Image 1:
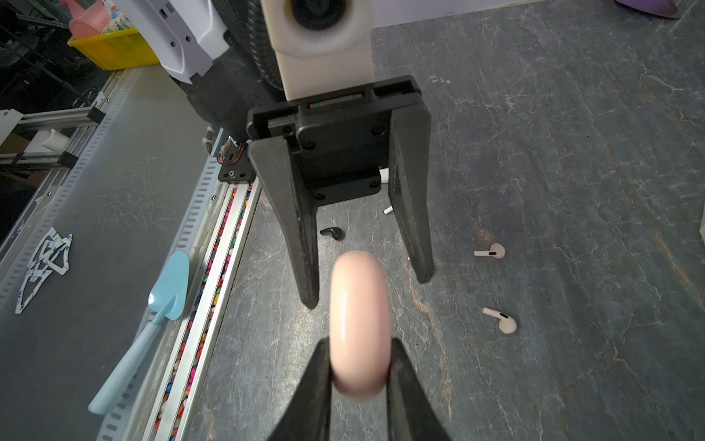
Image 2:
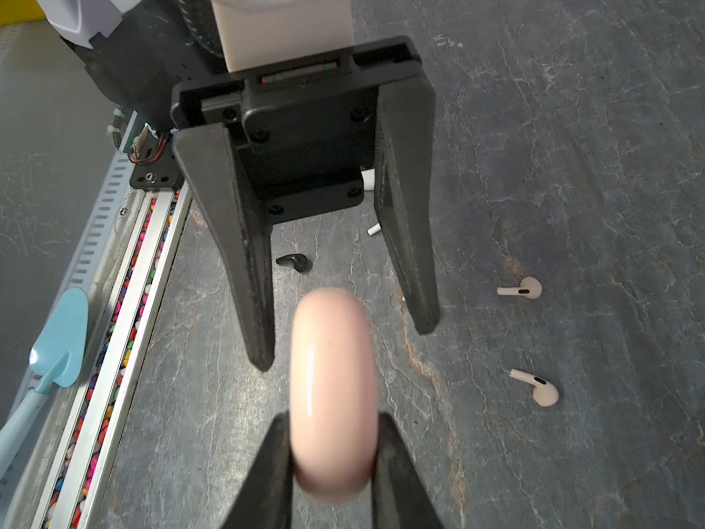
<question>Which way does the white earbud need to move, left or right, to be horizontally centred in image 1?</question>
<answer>left</answer>
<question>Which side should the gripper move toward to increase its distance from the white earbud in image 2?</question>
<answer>left</answer>
